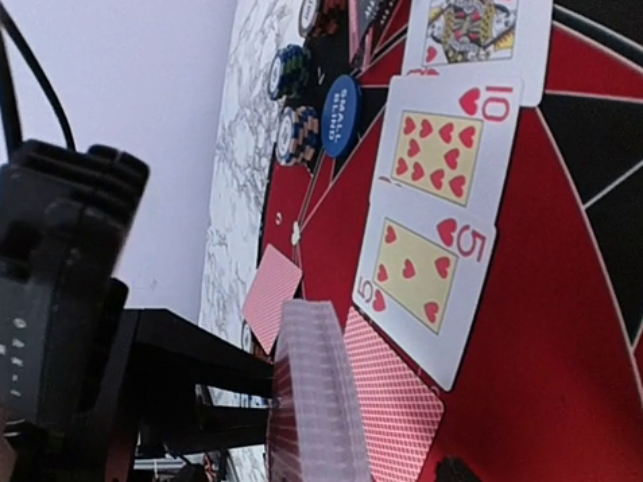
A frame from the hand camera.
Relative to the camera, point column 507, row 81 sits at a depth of 140mm.
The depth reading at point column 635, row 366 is 92mm.
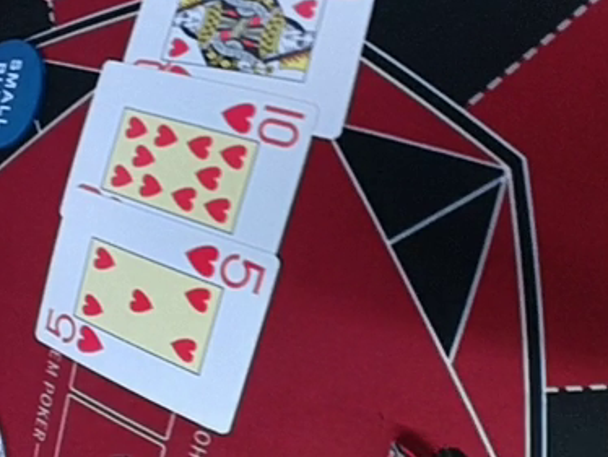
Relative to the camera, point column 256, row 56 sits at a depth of 183mm.
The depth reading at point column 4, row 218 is 212mm.
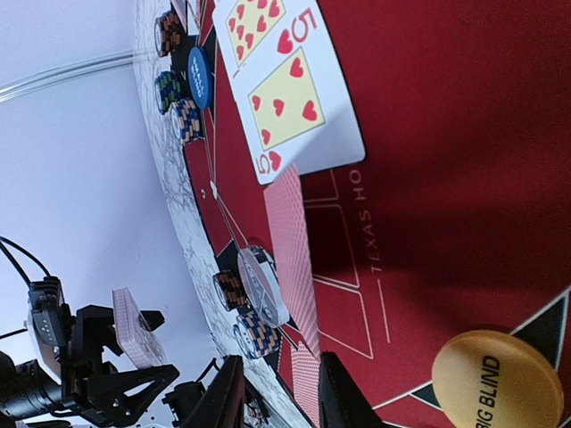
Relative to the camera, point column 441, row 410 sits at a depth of 90mm.
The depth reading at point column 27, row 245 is 546mm.
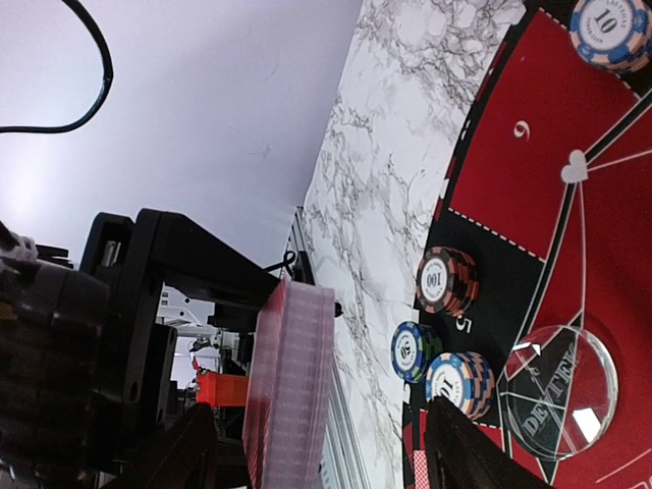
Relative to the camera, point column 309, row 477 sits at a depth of 77mm.
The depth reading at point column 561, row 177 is 136mm.
